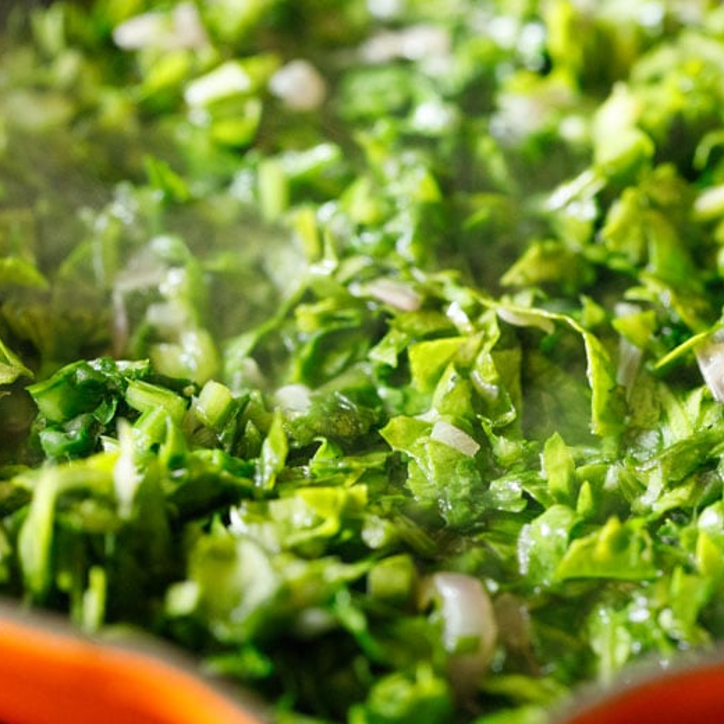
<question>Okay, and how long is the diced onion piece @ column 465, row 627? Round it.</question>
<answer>About 2 cm, I think.</answer>
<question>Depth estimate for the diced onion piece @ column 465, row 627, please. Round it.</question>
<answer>I'd say 26 cm.</answer>
